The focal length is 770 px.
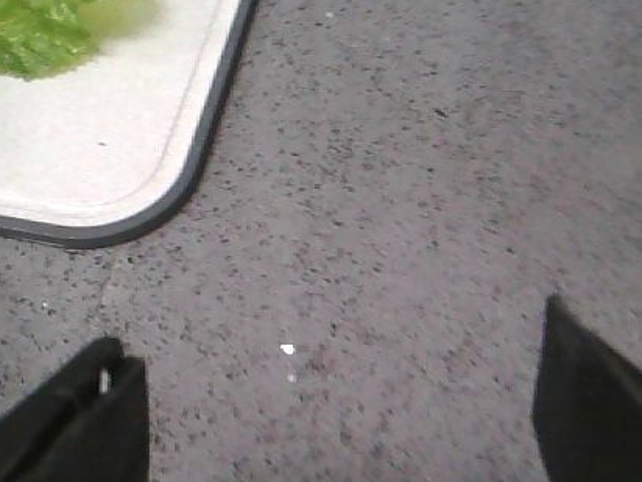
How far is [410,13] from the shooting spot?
385 mm

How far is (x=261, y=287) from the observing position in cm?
30.1

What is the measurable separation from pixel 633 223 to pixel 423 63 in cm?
12.1

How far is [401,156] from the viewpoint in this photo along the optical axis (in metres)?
0.338

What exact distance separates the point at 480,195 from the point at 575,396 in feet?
0.770

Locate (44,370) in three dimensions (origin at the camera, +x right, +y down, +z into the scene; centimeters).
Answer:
(-9.8, 4.6, 28.0)

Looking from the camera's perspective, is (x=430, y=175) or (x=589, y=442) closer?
(x=589, y=442)

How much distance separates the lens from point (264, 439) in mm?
272

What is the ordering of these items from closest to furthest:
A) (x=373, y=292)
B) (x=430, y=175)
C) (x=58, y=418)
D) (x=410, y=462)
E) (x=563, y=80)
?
(x=58, y=418)
(x=410, y=462)
(x=373, y=292)
(x=430, y=175)
(x=563, y=80)

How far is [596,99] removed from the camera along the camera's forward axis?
36.2 cm

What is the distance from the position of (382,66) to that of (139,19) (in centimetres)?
12.0

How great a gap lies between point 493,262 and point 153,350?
5.40 inches

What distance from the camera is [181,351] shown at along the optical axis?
287 millimetres

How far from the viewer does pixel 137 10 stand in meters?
0.369

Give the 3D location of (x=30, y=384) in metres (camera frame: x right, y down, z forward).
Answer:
(-0.102, 0.050, 0.277)

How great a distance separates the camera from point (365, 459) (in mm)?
271

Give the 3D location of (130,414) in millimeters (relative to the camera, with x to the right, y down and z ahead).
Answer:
(-27, 24, 110)

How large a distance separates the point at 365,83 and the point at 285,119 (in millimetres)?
44

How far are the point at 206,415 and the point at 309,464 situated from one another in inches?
1.55

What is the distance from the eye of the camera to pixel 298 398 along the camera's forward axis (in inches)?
11.02

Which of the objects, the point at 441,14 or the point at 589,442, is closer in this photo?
the point at 589,442

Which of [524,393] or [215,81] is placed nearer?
[524,393]

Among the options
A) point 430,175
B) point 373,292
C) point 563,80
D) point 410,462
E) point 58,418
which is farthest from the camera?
point 563,80
